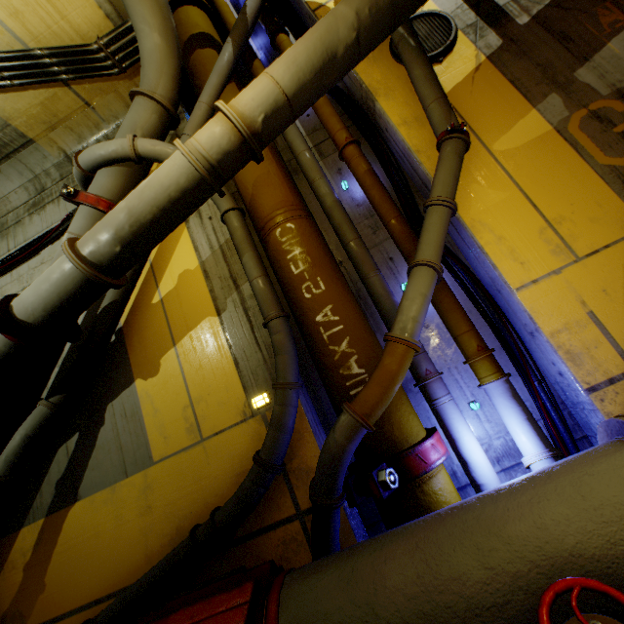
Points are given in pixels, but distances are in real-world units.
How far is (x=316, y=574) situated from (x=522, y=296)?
2.94 meters

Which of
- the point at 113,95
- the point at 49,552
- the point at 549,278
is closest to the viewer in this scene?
the point at 549,278

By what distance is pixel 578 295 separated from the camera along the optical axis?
9.66ft

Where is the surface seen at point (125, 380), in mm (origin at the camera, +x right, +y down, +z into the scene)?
(-2356, 867, 3938)

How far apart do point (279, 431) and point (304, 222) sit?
2301 millimetres

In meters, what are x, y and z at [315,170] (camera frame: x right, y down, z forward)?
(0.04, -1.83, 4.04)

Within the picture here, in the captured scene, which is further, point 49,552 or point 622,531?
point 49,552

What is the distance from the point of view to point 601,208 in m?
3.08

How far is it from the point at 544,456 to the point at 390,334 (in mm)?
1626

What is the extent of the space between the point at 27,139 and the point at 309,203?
4494 millimetres

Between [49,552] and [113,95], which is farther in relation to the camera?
[113,95]

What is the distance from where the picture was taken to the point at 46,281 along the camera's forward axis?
2973 millimetres

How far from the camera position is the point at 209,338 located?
3.79 m

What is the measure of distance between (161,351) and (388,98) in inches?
169

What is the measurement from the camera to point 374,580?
1828 mm

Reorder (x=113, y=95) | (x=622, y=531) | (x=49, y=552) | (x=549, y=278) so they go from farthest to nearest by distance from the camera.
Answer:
1. (x=113, y=95)
2. (x=49, y=552)
3. (x=549, y=278)
4. (x=622, y=531)

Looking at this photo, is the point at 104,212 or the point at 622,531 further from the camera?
the point at 104,212

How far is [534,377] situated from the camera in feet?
10.5

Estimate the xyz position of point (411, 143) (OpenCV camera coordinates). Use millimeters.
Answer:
(1199, -2018, 3744)

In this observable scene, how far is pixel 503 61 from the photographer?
3.71 m

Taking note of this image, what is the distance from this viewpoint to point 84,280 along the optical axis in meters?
3.01

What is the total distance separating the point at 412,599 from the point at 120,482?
3.41 metres

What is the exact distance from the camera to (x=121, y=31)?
4070mm
